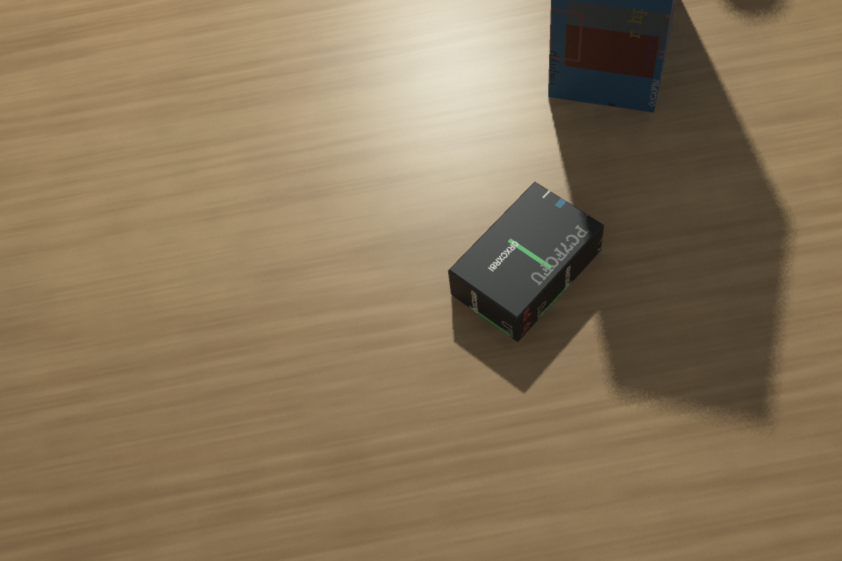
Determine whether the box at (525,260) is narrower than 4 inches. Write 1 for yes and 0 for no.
1
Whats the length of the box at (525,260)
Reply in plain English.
Around 3.0 inches, longest side.
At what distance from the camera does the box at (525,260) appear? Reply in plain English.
The depth is 20.4 inches.
